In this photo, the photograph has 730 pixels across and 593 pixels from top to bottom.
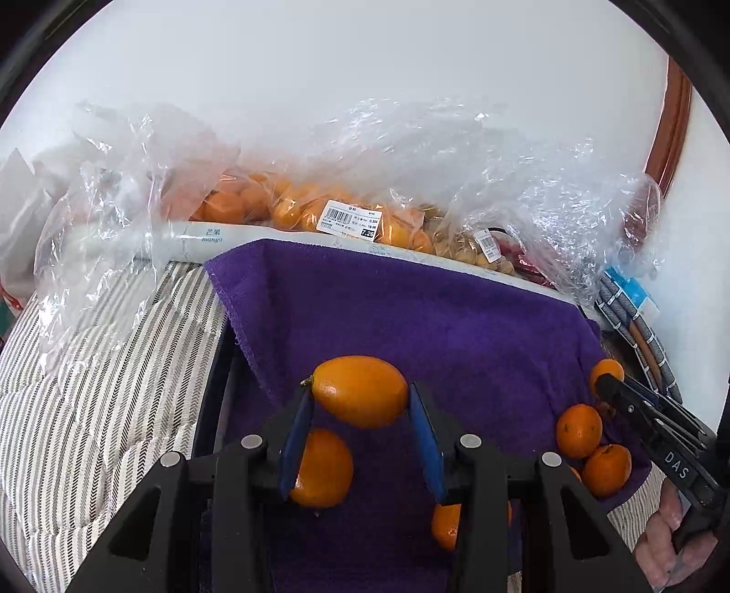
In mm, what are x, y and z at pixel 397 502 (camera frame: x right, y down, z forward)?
(18, 92, 116)

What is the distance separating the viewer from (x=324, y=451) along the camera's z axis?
103mm

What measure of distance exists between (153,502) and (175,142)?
0.223m

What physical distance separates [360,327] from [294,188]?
0.178m

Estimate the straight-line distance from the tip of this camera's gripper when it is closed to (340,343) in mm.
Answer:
52

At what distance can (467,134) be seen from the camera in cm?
26.8

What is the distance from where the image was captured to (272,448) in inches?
2.92

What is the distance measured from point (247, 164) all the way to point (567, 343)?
1.332 feet

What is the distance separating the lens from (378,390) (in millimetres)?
109

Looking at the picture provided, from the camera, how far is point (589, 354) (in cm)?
21.4

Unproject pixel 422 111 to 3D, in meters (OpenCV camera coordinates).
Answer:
(0.070, -0.231, 0.249)

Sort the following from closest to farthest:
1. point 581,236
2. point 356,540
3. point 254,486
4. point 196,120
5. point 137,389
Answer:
point 254,486, point 356,540, point 137,389, point 196,120, point 581,236

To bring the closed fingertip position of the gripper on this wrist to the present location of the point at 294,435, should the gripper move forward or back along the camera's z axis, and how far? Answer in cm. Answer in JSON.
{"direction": "back", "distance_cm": 4.8}

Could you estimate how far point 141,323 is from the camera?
0.499ft

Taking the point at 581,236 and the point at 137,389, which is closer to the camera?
the point at 137,389

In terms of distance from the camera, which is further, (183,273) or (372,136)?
(372,136)

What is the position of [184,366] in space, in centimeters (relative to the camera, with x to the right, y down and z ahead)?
(-10.6, 3.0, 14.3)

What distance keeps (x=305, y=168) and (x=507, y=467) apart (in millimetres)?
308

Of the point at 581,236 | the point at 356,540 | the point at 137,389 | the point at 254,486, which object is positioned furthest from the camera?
the point at 581,236

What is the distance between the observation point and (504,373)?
0.633 feet

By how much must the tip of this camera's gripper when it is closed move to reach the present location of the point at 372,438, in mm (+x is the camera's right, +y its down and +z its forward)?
(6, 30, 9)

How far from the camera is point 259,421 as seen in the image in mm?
124

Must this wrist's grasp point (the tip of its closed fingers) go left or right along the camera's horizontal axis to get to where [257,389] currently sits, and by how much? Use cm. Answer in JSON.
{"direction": "left", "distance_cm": 5.2}

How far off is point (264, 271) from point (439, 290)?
0.439ft

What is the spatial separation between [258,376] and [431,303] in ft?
0.477

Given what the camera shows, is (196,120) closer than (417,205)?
Yes

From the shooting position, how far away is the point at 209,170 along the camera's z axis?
196 mm
